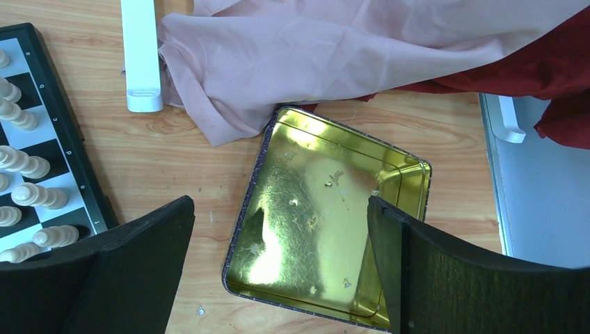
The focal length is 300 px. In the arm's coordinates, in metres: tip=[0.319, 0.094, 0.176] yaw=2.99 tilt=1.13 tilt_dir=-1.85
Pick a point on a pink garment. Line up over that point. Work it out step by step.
Pink garment: at (261, 53)
Going straight down, the gripper lands at: (245, 223)
Offset right in the picture ~ -0.002 m
Offset up in the picture ~ 0.131 m
Picture right, in the arm's axes = (cos(yaw), sin(yaw)) = (cos(2.99), sin(2.99)) = (-0.989, 0.151)
Picture up, in the arm's axes = (-sin(yaw), cos(yaw)) = (-0.151, -0.989)
Move = offset right * picture right + offset up * picture up = -0.002 * (-0.989, 0.151) + 0.131 * (-0.151, -0.989) = (-0.018, -0.130) m
Goal = tip + move = (0.319, 0.094) + (-0.018, -0.130) = (0.301, -0.036) m
Distance to move = sqrt((-0.018)**2 + (-0.130)**2) = 0.131 m
Already lined up (within 0.02 m)? 0.131 >= 0.02, so no
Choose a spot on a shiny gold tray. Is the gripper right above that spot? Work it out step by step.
Shiny gold tray: at (300, 267)
Going straight down, the gripper lands at: (245, 223)
Offset right in the picture ~ 0.057 m
Offset up in the picture ~ -0.044 m
Picture right, in the arm's axes = (cos(yaw), sin(yaw)) = (cos(2.99), sin(2.99)) = (-0.989, 0.151)
Picture up, in the arm's axes = (-sin(yaw), cos(yaw)) = (-0.151, -0.989)
Move = offset right * picture right + offset up * picture up = 0.057 * (-0.989, 0.151) + (-0.044) * (-0.151, -0.989) = (-0.050, 0.052) m
Goal = tip + move = (0.319, 0.094) + (-0.050, 0.052) = (0.269, 0.146) m
Distance to move = sqrt((-0.050)**2 + 0.052**2) = 0.072 m
Lined up (within 0.02 m)? 0.072 >= 0.02, so no
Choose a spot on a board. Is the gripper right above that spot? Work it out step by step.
Board: at (52, 142)
Going straight down, the gripper lands at: (245, 223)
Offset right in the picture ~ -0.166 m
Offset up in the picture ~ 0.062 m
Picture right, in the arm's axes = (cos(yaw), sin(yaw)) = (cos(2.99), sin(2.99)) = (-0.989, 0.151)
Picture up, in the arm's axes = (-sin(yaw), cos(yaw)) = (-0.151, -0.989)
Move = offset right * picture right + offset up * picture up = -0.166 * (-0.989, 0.151) + 0.062 * (-0.151, -0.989) = (0.155, -0.086) m
Goal = tip + move = (0.319, 0.094) + (0.155, -0.086) = (0.474, 0.008) m
Distance to move = sqrt(0.155**2 + (-0.086)**2) = 0.177 m
Lined up (within 0.02 m)? 0.177 >= 0.02, so no
